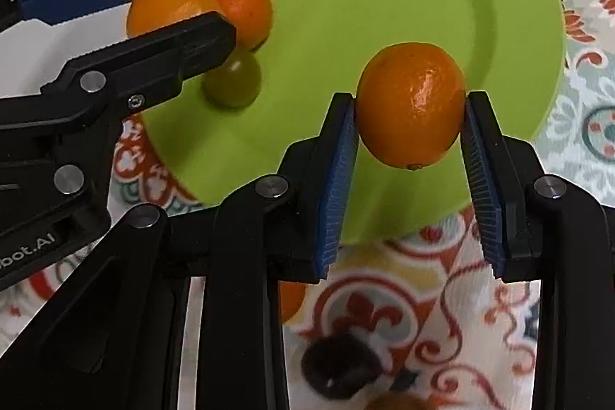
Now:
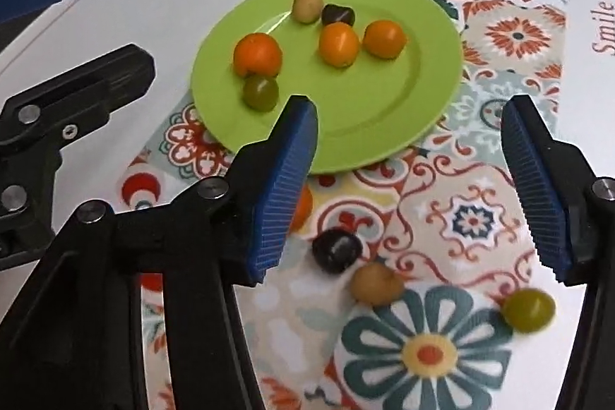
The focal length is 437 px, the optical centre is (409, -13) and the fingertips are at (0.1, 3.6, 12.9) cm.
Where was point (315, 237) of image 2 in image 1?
[312, 335]
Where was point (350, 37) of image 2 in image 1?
out of view
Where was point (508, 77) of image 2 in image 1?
out of view
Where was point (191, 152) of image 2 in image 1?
[137, 161]
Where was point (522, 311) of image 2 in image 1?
out of view
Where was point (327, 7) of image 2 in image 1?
out of view
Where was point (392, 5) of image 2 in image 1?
out of view
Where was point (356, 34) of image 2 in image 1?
out of view
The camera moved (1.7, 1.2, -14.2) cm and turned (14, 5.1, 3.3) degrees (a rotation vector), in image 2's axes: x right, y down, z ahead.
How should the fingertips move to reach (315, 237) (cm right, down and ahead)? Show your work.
In image 1: (312, 335)
Lens distortion: too large to triangulate
Depth by eye ≈ 21.6 cm
Right of the camera ≈ -5.4 cm
Down from the camera ≈ 14.3 cm
Offset = (right, down, depth) − fingertips = (-5.4, 14.3, 21.6) − (0.1, 3.6, 12.9) = (-5.5, 10.7, 8.7) cm
Between the fingers? no
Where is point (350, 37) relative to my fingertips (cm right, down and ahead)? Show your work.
In image 1: out of view, so can't triangulate
Depth by eye ≈ 34.3 cm
Right of the camera = (x − centre x) × depth / focal length = (350 − 409) × 34.3 / 437 = -4.6 cm
Down from the camera = (y − centre y) × depth / focal length = (37 − (-13)) × 34.3 / 437 = 3.9 cm
Offset = (right, down, depth) − fingertips = (-4.6, 3.9, 34.3) − (0.1, 3.6, 12.9) = (-4.7, 0.3, 21.4) cm
Between the fingers? no
